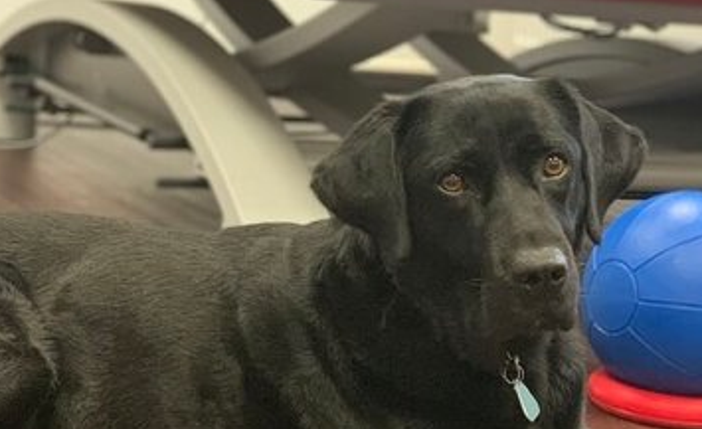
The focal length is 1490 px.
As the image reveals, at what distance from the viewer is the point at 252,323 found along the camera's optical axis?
1.89m

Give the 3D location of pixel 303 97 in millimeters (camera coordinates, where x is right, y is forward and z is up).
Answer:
(-118, 3754, 292)

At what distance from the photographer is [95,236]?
204cm

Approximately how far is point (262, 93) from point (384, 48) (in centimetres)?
36

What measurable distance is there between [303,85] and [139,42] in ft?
1.56

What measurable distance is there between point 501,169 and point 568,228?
123 millimetres

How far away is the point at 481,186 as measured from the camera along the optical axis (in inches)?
66.7

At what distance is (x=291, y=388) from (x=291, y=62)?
75.5 inches

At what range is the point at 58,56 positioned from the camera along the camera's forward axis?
4.53 metres

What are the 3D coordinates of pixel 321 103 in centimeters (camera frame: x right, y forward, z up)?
(-7, 373, 28)

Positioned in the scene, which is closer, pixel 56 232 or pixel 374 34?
pixel 56 232

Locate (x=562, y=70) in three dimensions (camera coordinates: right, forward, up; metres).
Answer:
(0.66, 4.62, 0.45)

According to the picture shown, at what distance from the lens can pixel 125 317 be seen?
6.33 feet

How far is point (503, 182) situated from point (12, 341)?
649 millimetres

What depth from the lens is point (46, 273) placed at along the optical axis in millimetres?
1985

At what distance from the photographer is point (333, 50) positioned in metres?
3.57

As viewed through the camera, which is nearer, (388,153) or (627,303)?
(388,153)

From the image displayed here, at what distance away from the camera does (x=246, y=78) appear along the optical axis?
335 cm

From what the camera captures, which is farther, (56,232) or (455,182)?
(56,232)

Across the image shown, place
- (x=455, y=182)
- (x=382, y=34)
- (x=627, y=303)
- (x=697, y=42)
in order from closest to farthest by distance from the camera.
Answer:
(x=455, y=182) < (x=627, y=303) < (x=382, y=34) < (x=697, y=42)

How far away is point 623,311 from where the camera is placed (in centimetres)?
243

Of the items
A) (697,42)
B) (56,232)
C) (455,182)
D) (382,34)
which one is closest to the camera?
(455,182)

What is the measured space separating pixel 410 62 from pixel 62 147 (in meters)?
2.61
